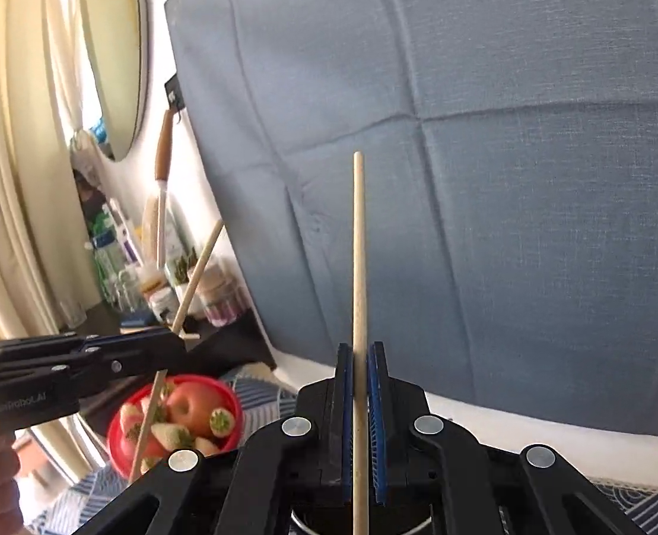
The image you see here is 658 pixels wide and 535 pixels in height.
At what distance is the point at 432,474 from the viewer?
0.068 metres

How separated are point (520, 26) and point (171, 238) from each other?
671 millimetres

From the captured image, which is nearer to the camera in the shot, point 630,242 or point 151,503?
point 151,503

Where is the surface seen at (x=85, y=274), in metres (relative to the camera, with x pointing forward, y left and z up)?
(0.924, 0.734, -0.021)

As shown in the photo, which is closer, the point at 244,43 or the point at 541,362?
the point at 541,362

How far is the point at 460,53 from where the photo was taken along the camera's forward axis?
0.727 feet

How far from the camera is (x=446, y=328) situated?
1.144 ft

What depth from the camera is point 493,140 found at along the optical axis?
0.775 ft

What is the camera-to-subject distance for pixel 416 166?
29.0 cm

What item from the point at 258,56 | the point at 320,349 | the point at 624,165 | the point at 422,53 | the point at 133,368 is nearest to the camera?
the point at 133,368

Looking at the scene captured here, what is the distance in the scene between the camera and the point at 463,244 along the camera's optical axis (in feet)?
0.962

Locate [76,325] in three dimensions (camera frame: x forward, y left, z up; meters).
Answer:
(0.842, 0.712, -0.161)

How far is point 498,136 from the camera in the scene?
9.16 inches

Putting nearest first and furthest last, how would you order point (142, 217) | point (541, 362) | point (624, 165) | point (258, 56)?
1. point (624, 165)
2. point (541, 362)
3. point (258, 56)
4. point (142, 217)

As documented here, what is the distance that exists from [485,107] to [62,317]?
1.106 m

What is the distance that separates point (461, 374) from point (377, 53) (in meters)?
0.329

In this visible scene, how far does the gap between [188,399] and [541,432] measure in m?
0.394

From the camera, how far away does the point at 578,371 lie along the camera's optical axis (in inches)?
10.32

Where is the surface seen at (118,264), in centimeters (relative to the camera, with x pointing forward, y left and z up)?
(86.4, 56.3, 0.7)

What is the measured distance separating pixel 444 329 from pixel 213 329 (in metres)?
0.398

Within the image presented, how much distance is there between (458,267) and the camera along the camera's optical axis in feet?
1.003

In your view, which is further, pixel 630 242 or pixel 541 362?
pixel 541 362

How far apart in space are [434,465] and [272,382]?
512 mm
